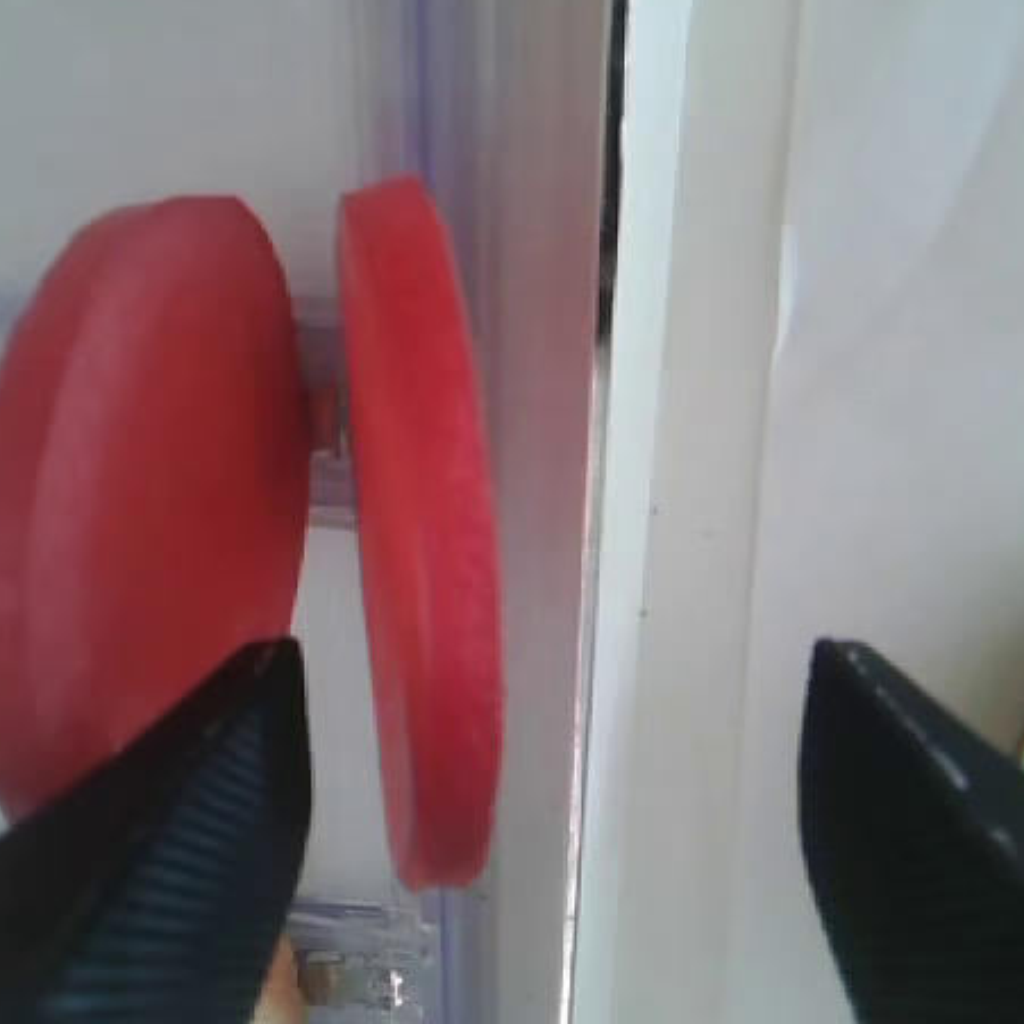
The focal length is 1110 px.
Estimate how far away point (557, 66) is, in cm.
15.5
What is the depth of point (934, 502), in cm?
17.9
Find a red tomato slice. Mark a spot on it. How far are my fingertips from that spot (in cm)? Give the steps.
Where the fingertips would meet: at (556, 685), depth ≈ 12.1 cm
Red tomato slice: at (421, 462), depth ≈ 9.7 cm
Forward = object depth - fingertip depth = 9.7 - 12.1 = -2.4 cm
Right of the fingertips ≈ -1.2 cm
Down from the fingertips ≈ -2.5 cm
Total distance = sqrt(forward^2 + right^2 + down^2) = sqrt((-2.4)^2 + (-1.2)^2 + (-2.5)^2) = 3.7 cm
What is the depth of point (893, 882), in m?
0.093
